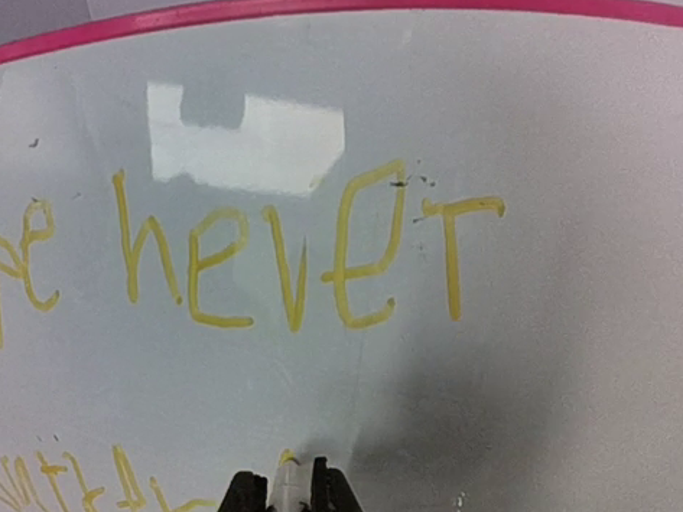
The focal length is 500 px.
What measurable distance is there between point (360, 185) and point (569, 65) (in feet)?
0.199

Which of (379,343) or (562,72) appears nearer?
(562,72)

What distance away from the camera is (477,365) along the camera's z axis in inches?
5.11

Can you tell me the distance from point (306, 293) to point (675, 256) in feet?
0.337

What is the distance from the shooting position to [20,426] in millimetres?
154

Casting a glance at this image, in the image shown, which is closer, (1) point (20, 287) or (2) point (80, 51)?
(2) point (80, 51)

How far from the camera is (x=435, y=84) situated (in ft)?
0.368

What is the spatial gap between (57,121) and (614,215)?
154mm

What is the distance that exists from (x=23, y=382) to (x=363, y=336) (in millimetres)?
121

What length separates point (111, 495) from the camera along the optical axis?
15.7 cm

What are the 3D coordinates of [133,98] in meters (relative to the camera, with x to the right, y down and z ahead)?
(-0.054, -0.042, 0.119)

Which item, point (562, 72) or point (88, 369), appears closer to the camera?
point (562, 72)

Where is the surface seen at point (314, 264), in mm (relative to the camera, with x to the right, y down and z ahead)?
(-7, 2, 127)

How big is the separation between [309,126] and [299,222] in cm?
2.4

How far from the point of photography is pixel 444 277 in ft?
0.408

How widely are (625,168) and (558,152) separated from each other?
0.78 inches

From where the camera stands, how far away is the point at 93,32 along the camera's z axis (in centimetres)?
11.4

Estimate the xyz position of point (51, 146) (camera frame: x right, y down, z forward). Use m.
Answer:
(-0.083, -0.032, 0.124)

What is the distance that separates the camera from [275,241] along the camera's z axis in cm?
12.6

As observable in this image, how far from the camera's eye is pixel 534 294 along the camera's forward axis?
4.86 inches

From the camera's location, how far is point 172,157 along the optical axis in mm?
122
